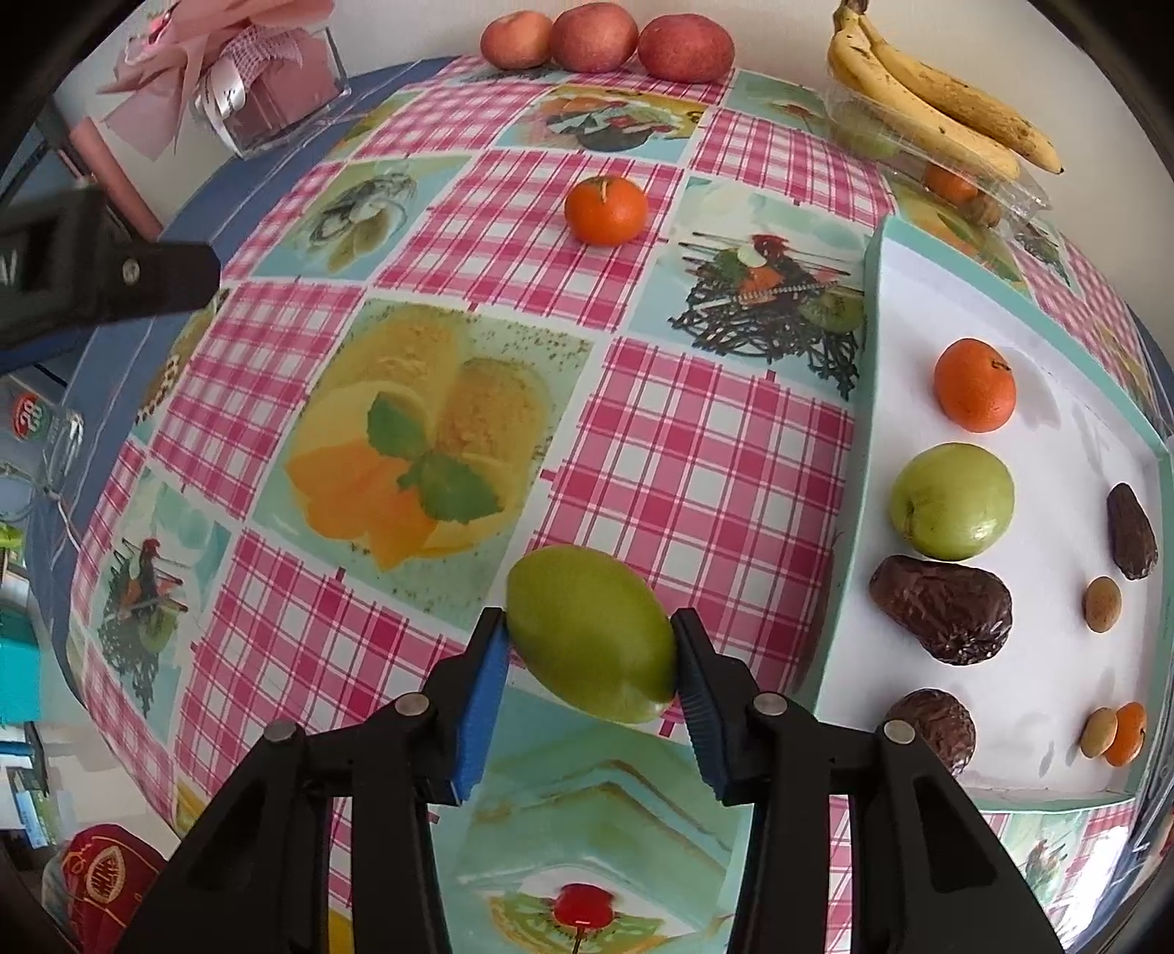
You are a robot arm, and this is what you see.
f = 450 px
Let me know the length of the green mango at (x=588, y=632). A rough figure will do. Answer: ~5 cm
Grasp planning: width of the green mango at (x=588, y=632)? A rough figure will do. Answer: ~4 cm
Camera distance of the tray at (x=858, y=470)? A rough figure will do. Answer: ~12 cm
